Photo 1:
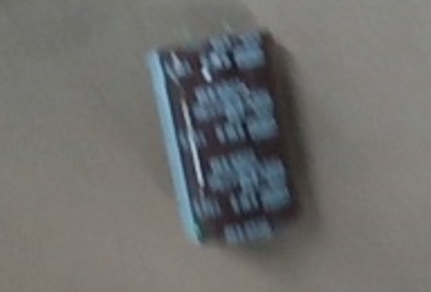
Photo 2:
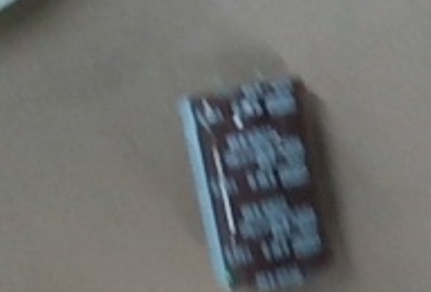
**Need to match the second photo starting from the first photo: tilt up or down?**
up

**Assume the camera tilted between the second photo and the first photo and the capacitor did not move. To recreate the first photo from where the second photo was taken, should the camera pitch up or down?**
down

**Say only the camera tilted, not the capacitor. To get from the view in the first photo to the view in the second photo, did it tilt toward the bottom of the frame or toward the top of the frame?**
toward the top of the frame

